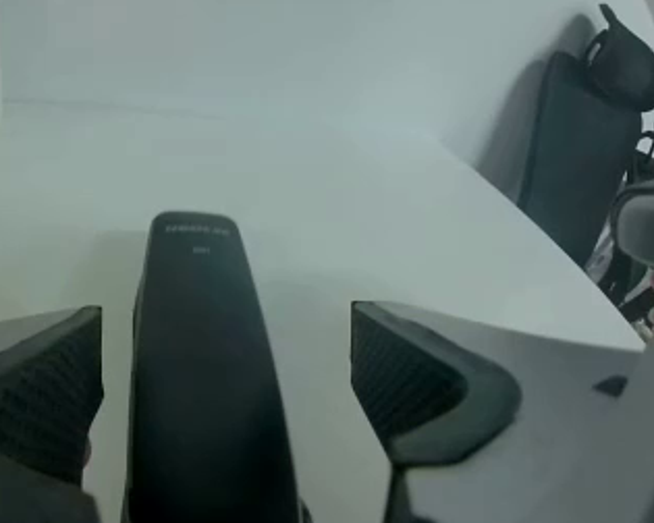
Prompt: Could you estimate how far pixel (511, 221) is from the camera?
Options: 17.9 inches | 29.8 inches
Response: 17.9 inches

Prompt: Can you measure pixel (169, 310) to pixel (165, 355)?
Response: 0.7 inches

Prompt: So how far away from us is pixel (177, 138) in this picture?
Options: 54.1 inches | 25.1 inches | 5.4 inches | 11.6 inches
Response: 11.6 inches

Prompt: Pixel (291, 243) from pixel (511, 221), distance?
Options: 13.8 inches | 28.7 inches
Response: 13.8 inches

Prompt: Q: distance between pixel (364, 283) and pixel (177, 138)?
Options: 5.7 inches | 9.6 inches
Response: 9.6 inches

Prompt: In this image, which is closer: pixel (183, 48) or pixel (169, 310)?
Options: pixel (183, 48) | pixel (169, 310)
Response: pixel (169, 310)

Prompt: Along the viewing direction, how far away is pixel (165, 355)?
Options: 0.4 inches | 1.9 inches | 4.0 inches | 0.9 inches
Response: 4.0 inches

